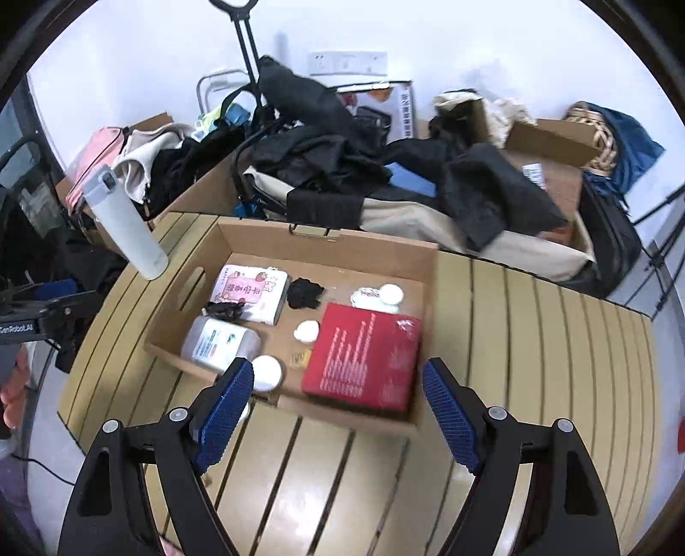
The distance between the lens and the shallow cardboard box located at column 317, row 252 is 35.5 centimetres.
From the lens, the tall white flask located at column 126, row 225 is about 30.2 centimetres away.
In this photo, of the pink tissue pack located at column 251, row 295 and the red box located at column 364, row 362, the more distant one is the pink tissue pack.
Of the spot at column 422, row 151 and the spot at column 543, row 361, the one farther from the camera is the spot at column 422, row 151.
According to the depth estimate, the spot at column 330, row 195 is 45.6 centimetres from the camera.
